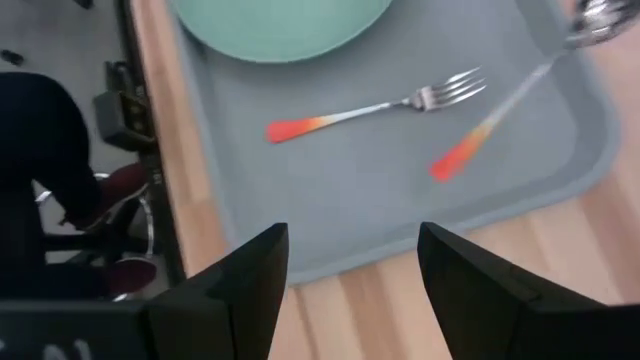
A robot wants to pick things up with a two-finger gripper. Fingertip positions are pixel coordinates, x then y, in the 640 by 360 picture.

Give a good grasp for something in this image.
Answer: [[344, 242], [364, 274]]

